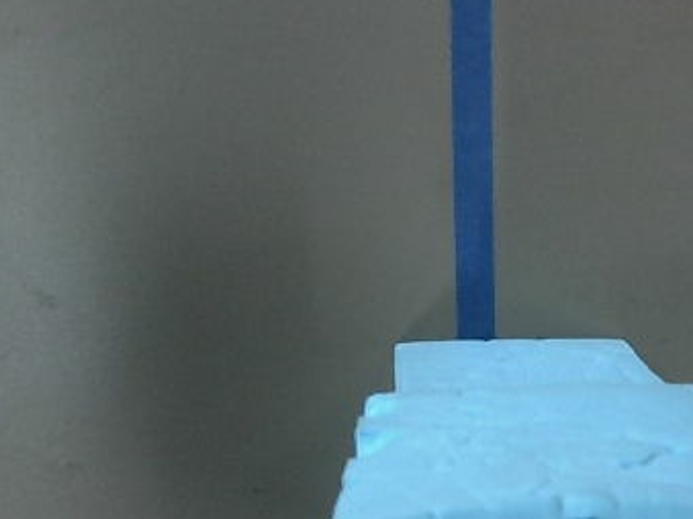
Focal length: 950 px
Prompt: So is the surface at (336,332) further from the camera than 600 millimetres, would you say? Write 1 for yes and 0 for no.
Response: 0

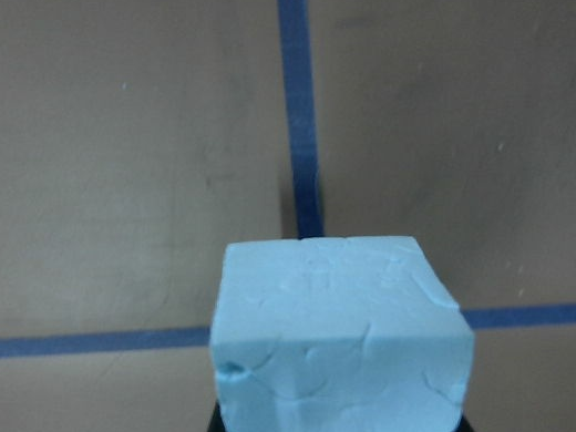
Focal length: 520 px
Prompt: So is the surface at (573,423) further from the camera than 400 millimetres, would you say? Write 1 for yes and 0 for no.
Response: 0

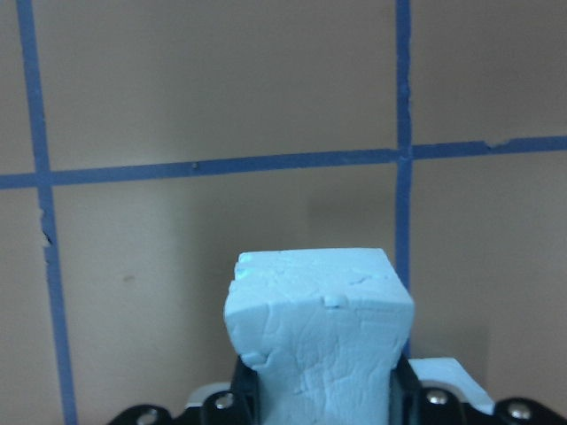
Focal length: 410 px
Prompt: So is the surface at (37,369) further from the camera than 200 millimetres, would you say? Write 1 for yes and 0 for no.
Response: 1

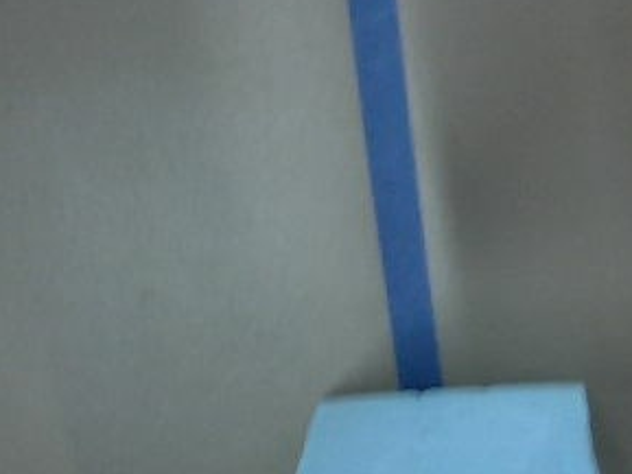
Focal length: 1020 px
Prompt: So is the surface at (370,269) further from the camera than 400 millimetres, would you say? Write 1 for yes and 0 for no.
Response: 0

